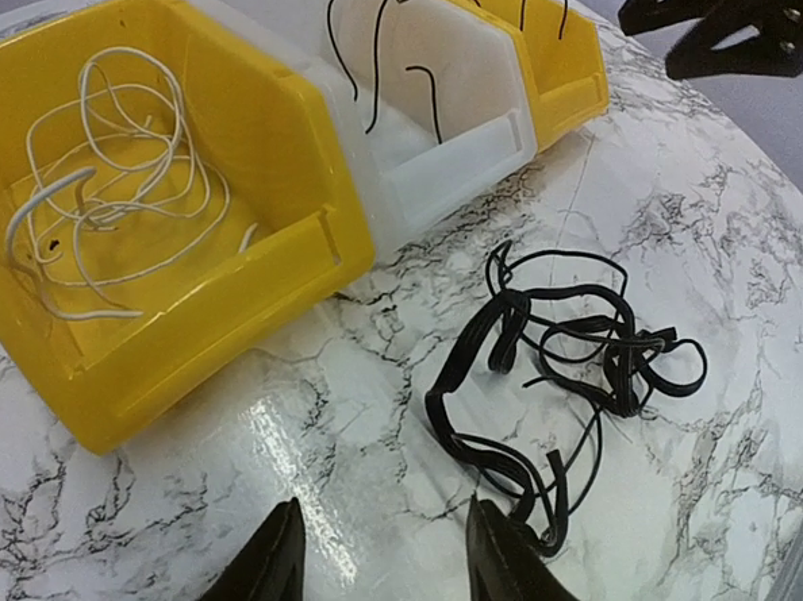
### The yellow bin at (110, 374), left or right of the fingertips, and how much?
left 7.8 cm

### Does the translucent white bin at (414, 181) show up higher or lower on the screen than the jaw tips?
higher

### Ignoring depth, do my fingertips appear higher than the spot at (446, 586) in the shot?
yes

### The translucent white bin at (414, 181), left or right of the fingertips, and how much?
right 1.2 cm

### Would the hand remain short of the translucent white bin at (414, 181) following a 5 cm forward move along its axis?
yes

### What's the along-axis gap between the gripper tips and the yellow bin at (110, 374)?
about 3.0 cm

